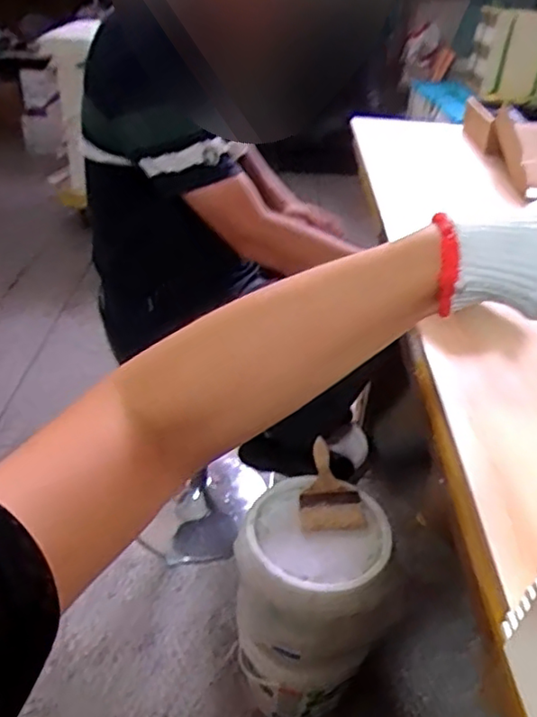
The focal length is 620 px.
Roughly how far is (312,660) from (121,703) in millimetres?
450

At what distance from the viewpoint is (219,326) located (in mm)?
354

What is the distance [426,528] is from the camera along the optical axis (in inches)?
64.25

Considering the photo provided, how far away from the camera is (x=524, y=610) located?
0.467 m

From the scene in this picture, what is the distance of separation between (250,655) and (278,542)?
22.9 cm

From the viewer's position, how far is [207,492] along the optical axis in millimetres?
1645

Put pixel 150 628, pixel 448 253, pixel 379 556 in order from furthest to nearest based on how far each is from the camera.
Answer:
pixel 150 628 > pixel 379 556 > pixel 448 253

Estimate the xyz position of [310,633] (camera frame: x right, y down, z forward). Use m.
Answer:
(0.067, 0.441, 0.983)

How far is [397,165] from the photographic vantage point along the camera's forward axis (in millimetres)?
1854

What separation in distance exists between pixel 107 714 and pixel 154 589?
0.940ft

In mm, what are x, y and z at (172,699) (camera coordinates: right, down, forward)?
(-196, 695, 1250)

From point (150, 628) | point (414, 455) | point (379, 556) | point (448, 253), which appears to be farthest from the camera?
point (414, 455)

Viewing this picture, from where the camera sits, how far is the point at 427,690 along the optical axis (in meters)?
1.288

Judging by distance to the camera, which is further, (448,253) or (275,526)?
(275,526)

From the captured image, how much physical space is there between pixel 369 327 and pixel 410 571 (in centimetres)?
139.6

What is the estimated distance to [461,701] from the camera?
1.266m

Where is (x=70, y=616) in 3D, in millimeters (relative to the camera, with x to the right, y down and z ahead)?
(-436, 569, 1355)

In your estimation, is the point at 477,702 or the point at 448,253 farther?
the point at 477,702

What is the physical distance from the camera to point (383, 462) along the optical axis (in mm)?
1791

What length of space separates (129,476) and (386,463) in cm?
153.9

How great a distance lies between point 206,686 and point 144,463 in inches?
44.85

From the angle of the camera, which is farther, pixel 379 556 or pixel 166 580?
pixel 166 580

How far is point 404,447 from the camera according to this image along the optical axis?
5.722 ft
